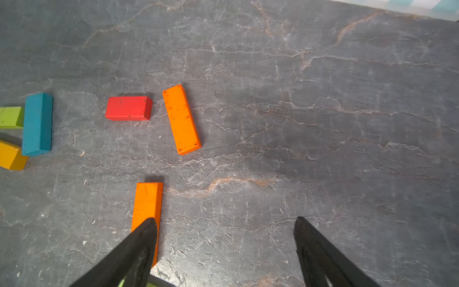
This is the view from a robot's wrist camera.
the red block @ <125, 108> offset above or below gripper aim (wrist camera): 2.1 centimeters up
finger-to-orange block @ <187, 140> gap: 13.5 centimeters
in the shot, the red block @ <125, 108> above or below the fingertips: above
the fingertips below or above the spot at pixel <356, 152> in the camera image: below
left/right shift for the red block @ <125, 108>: 14.9 centimeters left
